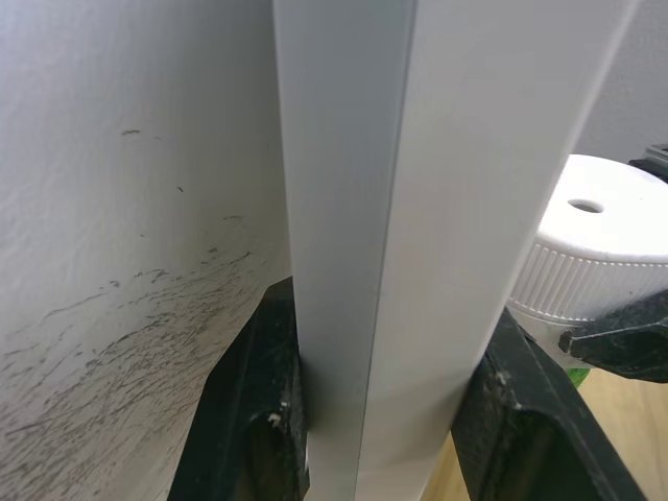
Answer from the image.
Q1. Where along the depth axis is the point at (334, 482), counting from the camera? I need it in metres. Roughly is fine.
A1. 0.08

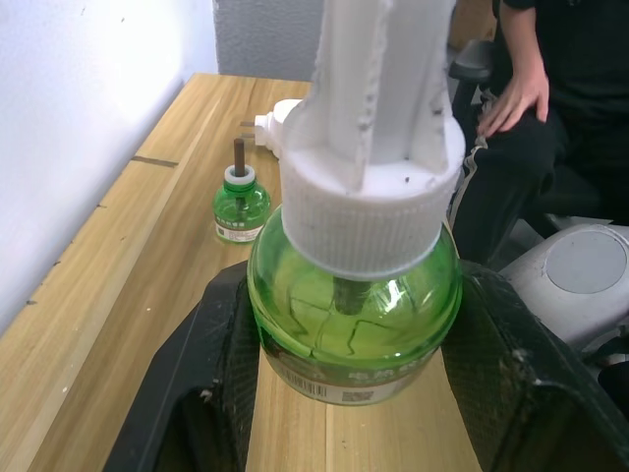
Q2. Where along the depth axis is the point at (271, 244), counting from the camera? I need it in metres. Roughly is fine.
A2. 0.07

